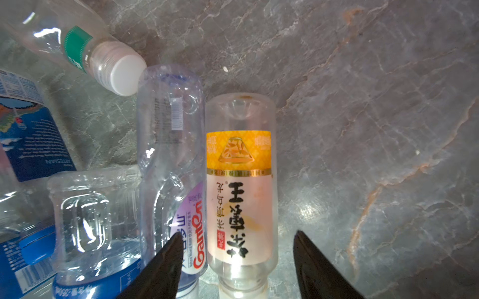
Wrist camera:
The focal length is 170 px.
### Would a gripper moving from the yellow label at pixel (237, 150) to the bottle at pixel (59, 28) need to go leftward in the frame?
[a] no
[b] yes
[b]

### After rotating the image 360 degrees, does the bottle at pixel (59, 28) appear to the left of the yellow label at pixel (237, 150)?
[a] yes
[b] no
[a]

